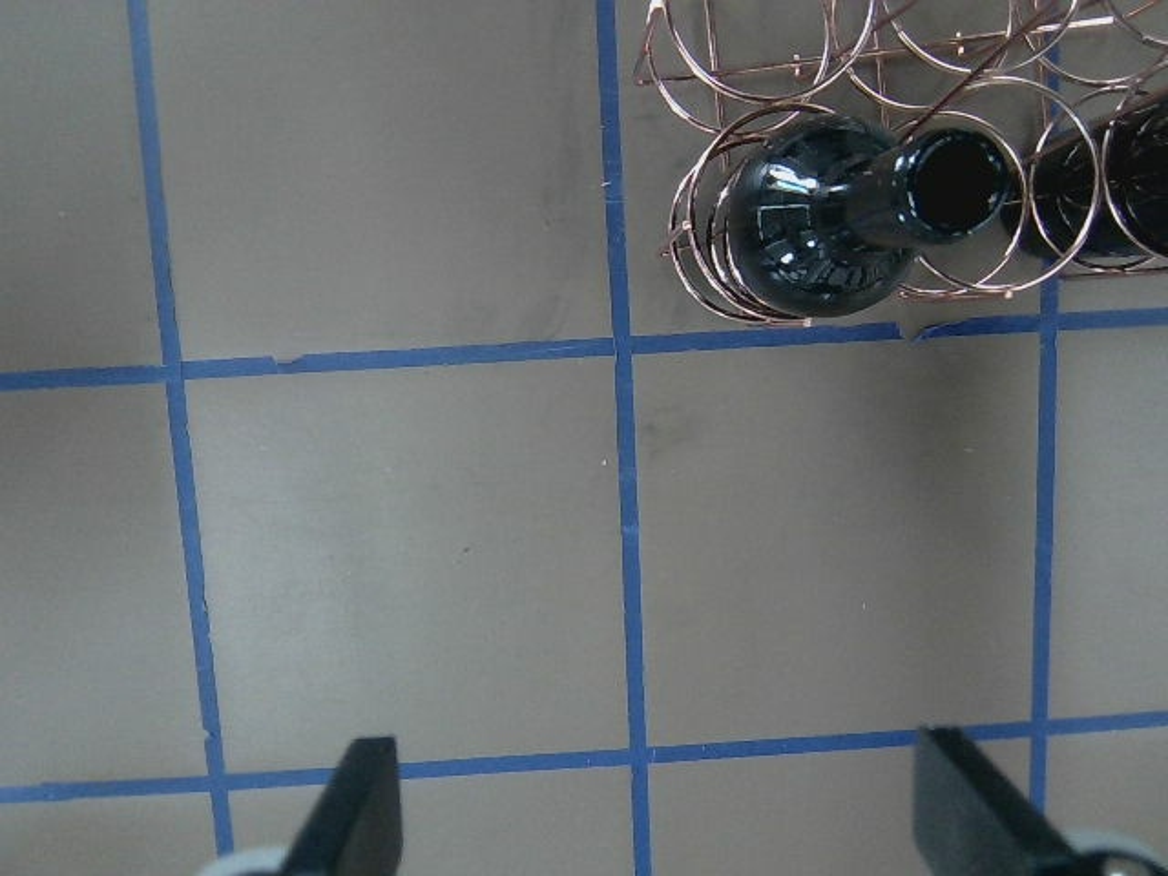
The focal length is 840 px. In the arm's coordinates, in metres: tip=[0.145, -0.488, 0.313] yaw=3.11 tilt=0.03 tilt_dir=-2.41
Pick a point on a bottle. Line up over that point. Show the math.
Bottle: pixel (833, 208)
Spot straight below the gripper: (600, 500)
Error right in the image ≈ 0.071 m
Error up in the image ≈ 0.122 m
Image right, in the arm's axes = (cos(yaw), sin(yaw)) = (cos(3.11), sin(3.11)) = (-1.000, 0.032)
Image up, in the arm's axes = (-sin(yaw), cos(yaw)) = (-0.032, -1.000)
Move = error right × image right + error up × image up = 0.071 × (-1.000, 0.032) + 0.122 × (-0.032, -1.000) = (-0.075, -0.120) m
Target = tip + move = (0.145, -0.488) + (-0.075, -0.120) = (0.070, -0.608) m
Length of the move = √((-0.075)² + (-0.120)²) = 0.142 m
Lined up before moving (within 0.02 m)? 0.142 ≥ 0.02, so no
